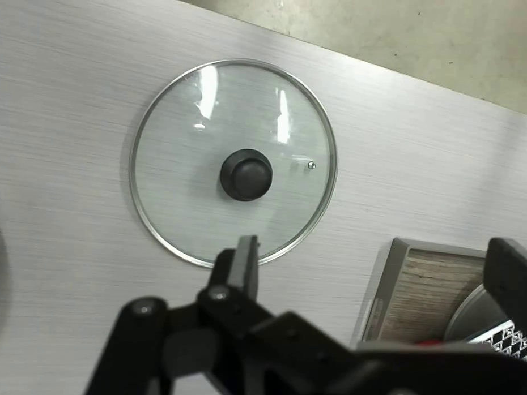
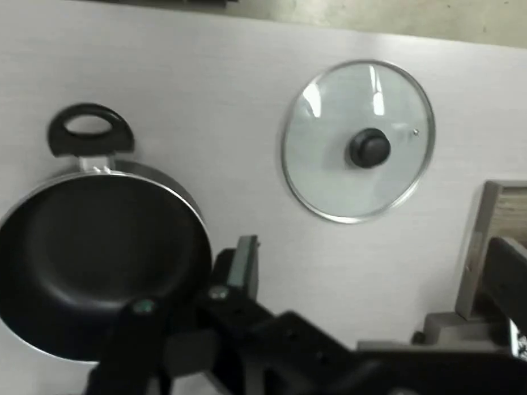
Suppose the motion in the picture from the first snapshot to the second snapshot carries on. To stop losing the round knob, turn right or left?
Right
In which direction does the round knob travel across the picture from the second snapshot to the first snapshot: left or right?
Left
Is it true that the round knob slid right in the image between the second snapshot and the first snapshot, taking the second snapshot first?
No
